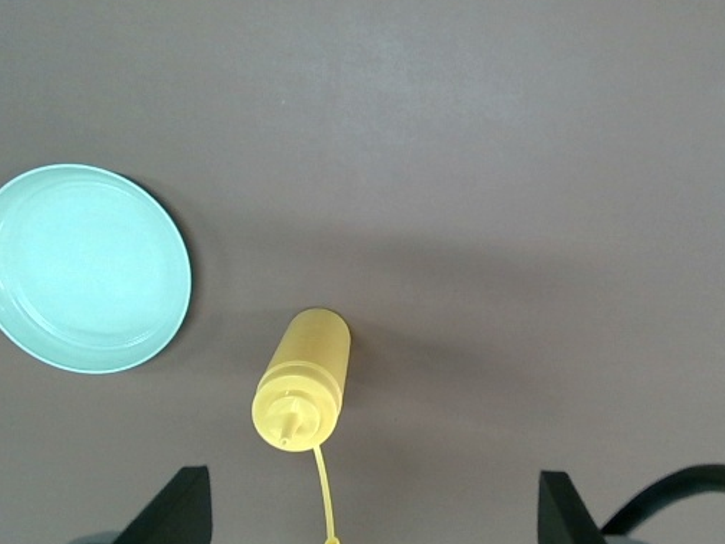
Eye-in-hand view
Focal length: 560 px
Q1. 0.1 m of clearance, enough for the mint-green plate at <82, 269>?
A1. no

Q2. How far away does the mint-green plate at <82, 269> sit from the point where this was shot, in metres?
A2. 0.53

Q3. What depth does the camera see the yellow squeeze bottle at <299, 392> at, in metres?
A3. 0.41

